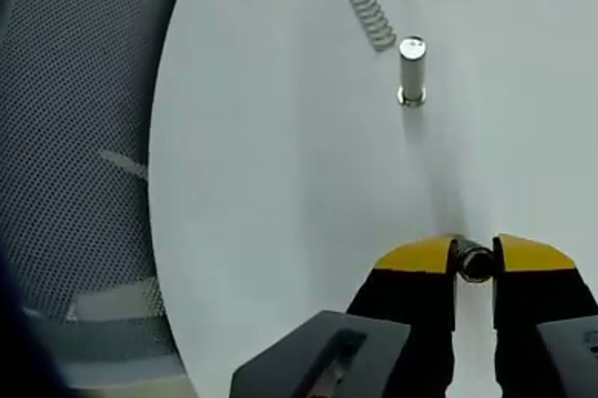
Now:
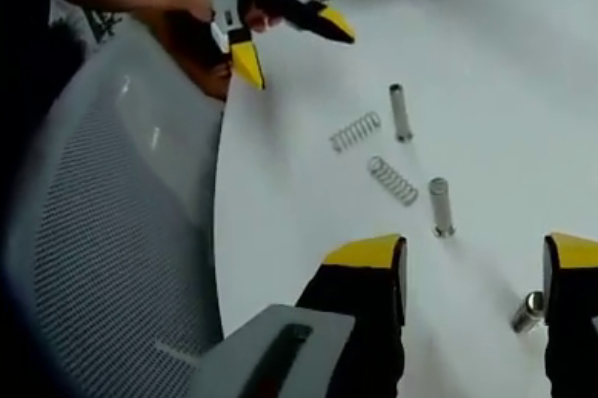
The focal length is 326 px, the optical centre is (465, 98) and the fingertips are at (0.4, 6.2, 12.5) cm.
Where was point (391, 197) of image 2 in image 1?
[363, 34]
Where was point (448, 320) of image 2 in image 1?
[388, 210]
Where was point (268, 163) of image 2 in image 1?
out of view
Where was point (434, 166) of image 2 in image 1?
[429, 9]
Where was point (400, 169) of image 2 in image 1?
[384, 4]
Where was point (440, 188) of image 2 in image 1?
[416, 51]
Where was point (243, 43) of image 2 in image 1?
out of view
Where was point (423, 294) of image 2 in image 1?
[367, 167]
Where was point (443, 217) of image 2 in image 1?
[413, 83]
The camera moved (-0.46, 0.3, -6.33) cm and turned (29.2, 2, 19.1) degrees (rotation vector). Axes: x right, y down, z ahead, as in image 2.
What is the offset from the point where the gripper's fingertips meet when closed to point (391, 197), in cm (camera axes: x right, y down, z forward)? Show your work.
In image 1: (363, 34)
Lens distortion: too large to triangulate
Depth ≈ 25.3 cm
Right of the camera ≈ -6.1 cm
Down from the camera ≈ 8.1 cm
Offset = (right, down, depth) - fingertips = (-6.1, 8.1, 25.3) - (0.4, 6.2, 12.5) = (-6.5, 1.9, 12.8) cm
Would the fingertips close on that exact spot? no
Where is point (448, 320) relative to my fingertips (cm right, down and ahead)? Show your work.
In image 1: (388, 210)
Lens distortion: too large to triangulate
Depth ≈ 17.4 cm
Right of the camera ≈ -1.1 cm
Down from the camera ≈ 14.3 cm
Offset = (right, down, depth) - fingertips = (-1.1, 14.3, 17.4) - (0.4, 6.2, 12.5) = (-1.5, 8.1, 4.9) cm
Would the fingertips close on that exact spot? no
